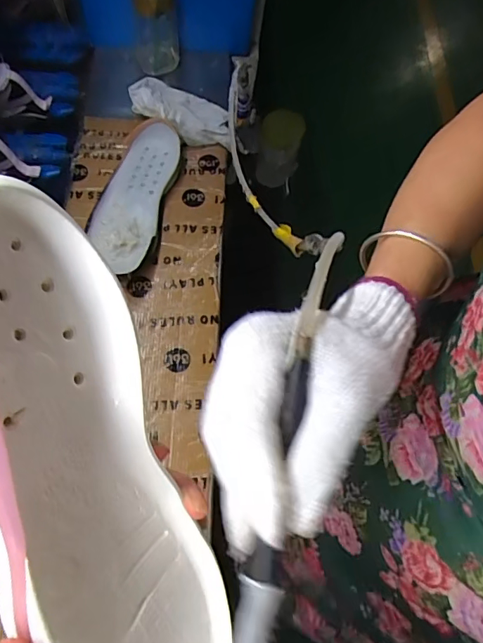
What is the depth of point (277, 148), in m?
0.825
